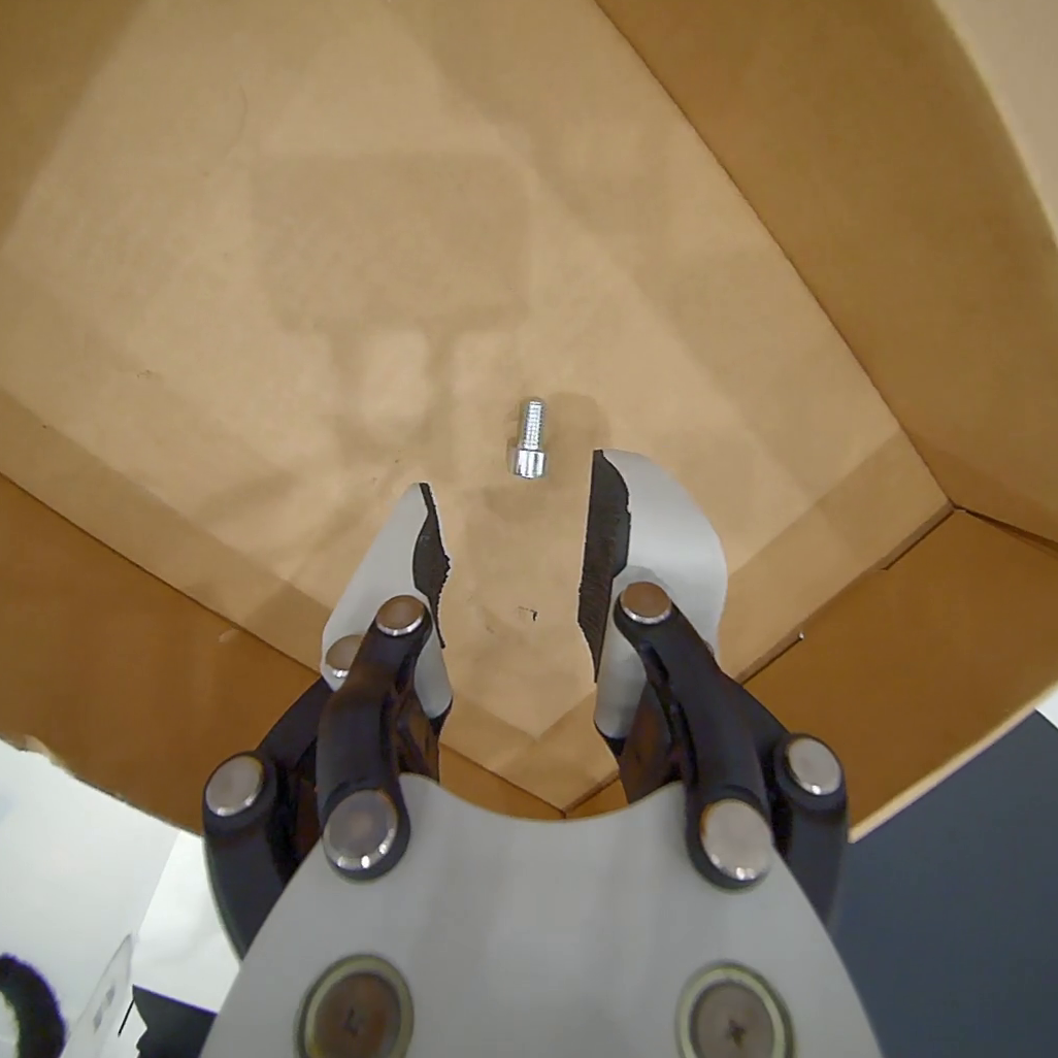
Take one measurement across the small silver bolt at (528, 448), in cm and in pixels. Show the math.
Real size: about 2.3 cm
Opposite edges: (528, 400), (528, 478)
Size in pixels = 478 - 400 = 78 px
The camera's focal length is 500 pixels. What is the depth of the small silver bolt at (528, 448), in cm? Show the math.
Depth = focal length * real size / size in pixels = 500 * 2.3 / 78 = 14.7 cm
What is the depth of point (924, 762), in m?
0.135
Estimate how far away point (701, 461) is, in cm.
16.0
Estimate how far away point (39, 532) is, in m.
0.136
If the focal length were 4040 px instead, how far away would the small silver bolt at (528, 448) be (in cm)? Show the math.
Depth = focal length * real size / size in pixels = 4040 * 2.3 / 78 = 119.1 cm
